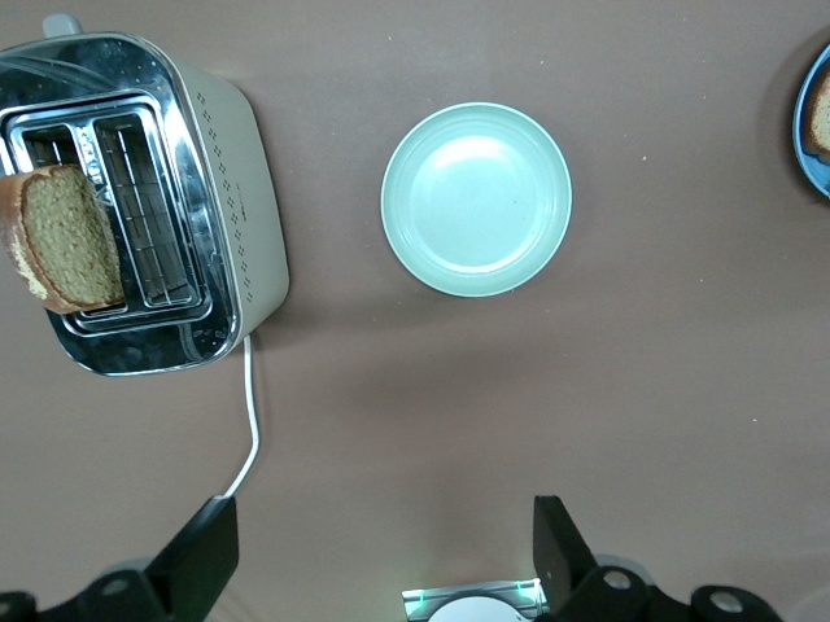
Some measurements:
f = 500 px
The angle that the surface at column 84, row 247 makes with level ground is 77°.
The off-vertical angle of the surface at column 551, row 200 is 68°.
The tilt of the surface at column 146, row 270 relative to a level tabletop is 51°.
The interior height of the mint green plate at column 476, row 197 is 1.7 centimeters.
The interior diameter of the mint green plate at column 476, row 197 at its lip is 18.7 centimeters.
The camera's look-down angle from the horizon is 76°.
